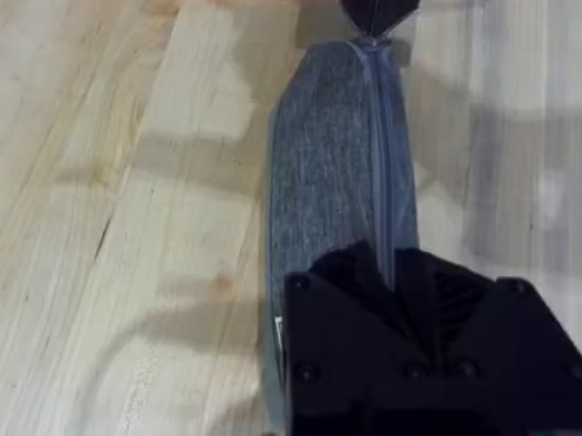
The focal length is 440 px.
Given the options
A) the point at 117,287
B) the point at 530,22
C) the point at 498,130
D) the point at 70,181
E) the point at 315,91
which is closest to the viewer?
the point at 315,91

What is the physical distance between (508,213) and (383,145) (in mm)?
129

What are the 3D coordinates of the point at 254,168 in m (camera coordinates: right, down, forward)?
(-0.025, -0.034, 0.302)

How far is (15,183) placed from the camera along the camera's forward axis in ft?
0.961

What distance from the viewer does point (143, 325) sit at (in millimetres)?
266

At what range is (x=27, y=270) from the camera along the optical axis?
27.4 cm

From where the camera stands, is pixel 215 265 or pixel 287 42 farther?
pixel 287 42

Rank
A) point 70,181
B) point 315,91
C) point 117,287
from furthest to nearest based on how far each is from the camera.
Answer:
point 70,181 > point 117,287 > point 315,91

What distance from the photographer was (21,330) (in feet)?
0.861

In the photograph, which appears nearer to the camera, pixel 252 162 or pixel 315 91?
pixel 315 91

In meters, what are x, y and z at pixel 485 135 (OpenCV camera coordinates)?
(0.136, -0.058, 0.316)

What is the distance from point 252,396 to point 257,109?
19.2cm

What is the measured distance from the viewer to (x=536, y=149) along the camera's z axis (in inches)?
12.36

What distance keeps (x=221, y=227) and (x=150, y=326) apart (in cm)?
7.5

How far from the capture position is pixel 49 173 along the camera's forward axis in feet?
0.971

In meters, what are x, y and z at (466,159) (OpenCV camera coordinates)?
(0.121, -0.040, 0.310)

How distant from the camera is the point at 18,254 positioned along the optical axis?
0.910 feet

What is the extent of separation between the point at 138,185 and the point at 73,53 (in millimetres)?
123

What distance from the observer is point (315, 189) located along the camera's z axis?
0.234 meters

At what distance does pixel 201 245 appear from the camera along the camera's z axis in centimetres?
28.3

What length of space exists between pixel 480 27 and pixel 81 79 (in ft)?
0.998

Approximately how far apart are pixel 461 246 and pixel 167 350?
19.6 centimetres

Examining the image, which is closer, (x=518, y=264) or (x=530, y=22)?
(x=518, y=264)
